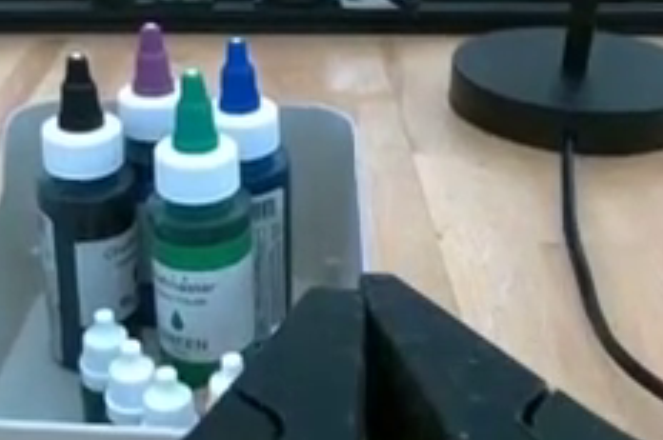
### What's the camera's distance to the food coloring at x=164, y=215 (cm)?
29.9 centimetres

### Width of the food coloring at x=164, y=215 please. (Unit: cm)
3.4 centimetres

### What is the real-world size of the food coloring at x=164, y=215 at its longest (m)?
0.099 metres

